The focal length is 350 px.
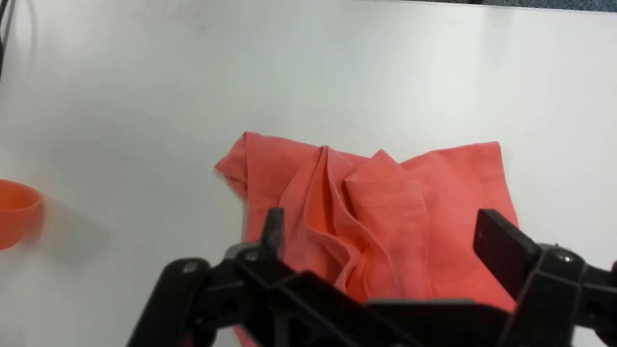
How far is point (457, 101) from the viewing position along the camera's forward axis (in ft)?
0.970

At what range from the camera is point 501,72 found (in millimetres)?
295

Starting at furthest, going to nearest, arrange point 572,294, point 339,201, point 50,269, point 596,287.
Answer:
1. point 50,269
2. point 339,201
3. point 596,287
4. point 572,294

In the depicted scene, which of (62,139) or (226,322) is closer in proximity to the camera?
(226,322)

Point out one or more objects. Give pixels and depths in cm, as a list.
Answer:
- shirt [462, 193]: 28.6 cm

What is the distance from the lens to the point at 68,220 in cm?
31.0

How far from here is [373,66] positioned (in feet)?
0.986

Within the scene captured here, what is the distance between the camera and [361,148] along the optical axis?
29.8cm

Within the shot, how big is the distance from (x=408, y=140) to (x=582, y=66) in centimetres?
15.5

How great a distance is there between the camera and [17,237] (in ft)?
0.943

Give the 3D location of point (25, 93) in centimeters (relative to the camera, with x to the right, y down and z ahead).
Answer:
(-25.5, -7.2, 31.7)

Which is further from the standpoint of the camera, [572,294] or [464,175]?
[464,175]

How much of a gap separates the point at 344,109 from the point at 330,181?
65 mm

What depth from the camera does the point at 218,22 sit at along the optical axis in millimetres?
309

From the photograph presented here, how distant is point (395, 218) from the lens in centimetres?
26.9

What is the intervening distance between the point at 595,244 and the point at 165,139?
368 mm

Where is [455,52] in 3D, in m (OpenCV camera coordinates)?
(0.123, -0.102, 0.297)

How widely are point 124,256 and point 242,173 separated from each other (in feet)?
0.413
